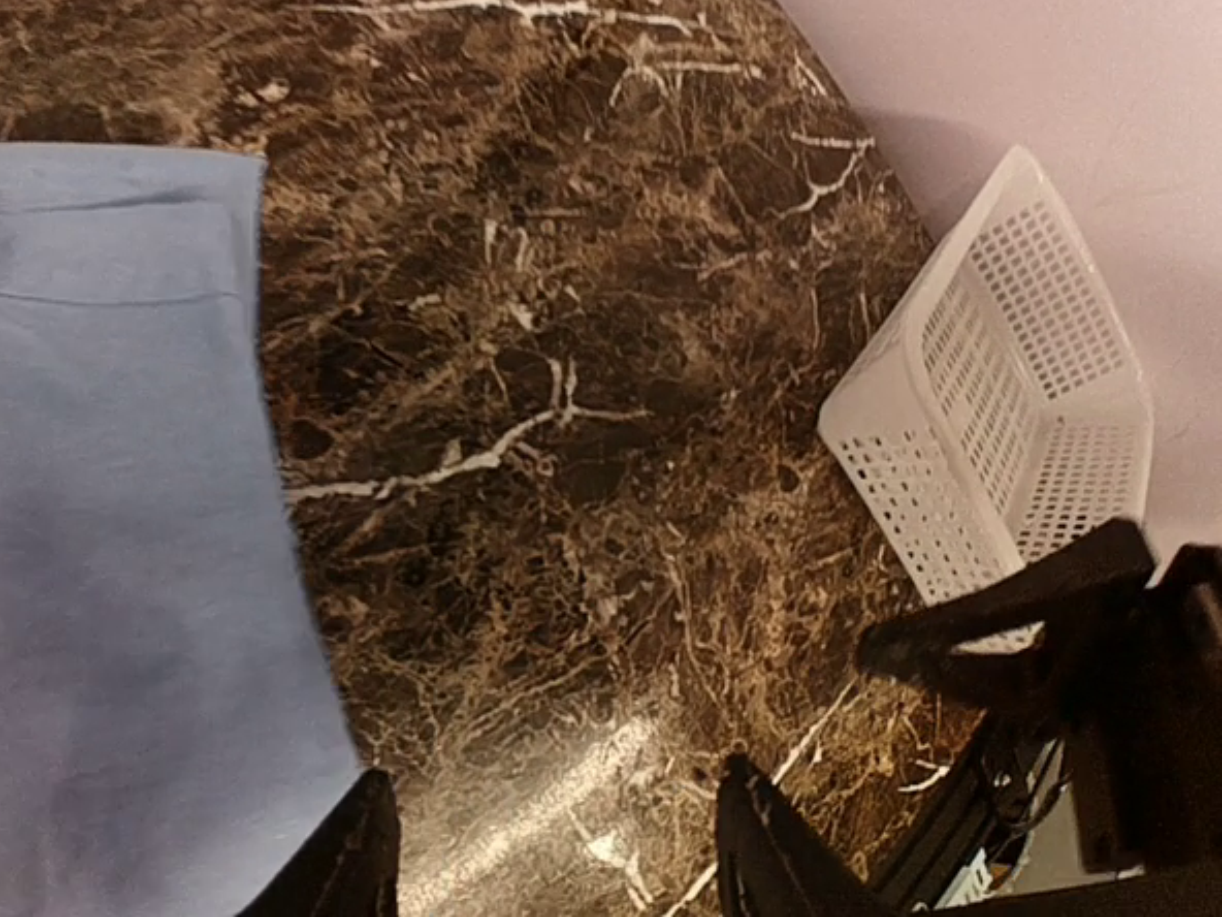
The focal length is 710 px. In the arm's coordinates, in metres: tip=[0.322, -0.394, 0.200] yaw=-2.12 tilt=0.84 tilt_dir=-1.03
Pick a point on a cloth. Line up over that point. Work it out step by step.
Cloth: pixel (129, 746)
Going straight down, the gripper lands at: (342, 699)
Error right in the image ≈ -0.082 m
Error up in the image ≈ -0.022 m
Image right, in the arm's axes = (cos(yaw), sin(yaw)) = (cos(-2.12), sin(-2.12)) = (-0.522, -0.853)
Image up, in the arm's axes = (-sin(yaw), cos(yaw)) = (0.853, -0.522)
Move = error right × image right + error up × image up = -0.082 × (-0.522, -0.853) + (-0.022) × (0.853, -0.522) = (0.024, 0.081) m
Target = tip + move = (0.322, -0.394) + (0.024, 0.081) = (0.346, -0.313) m
Length of the move = √(0.024² + 0.081²) = 0.084 m
Lined up before the move (within 0.02 m)? 0.084 ≥ 0.02, so no
